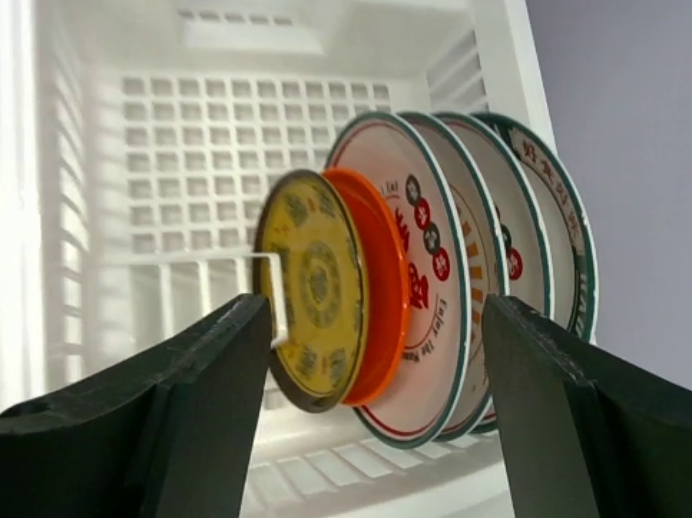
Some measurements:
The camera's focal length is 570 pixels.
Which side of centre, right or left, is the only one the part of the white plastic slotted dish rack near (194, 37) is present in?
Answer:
left
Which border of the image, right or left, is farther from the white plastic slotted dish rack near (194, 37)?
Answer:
right
